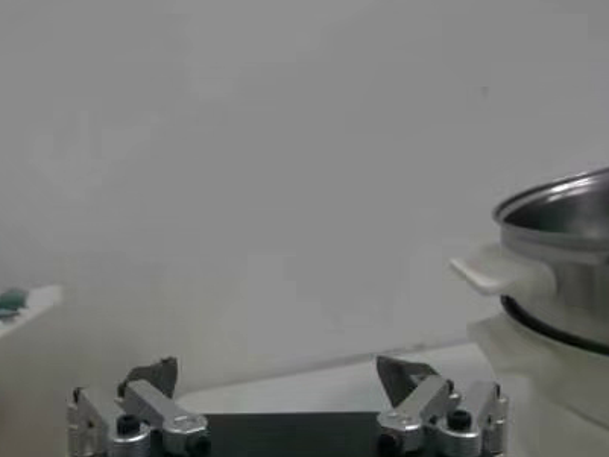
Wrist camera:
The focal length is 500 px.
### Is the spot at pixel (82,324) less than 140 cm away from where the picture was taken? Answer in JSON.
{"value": true}

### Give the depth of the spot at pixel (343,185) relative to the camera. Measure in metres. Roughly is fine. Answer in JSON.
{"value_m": 0.67}

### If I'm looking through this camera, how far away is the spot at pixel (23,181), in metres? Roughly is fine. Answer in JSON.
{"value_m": 0.66}

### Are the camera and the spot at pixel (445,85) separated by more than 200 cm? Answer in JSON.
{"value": false}

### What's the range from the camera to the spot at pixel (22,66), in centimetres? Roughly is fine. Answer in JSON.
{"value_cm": 64}

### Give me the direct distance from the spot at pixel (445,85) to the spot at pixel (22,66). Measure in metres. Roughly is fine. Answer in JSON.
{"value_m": 0.55}

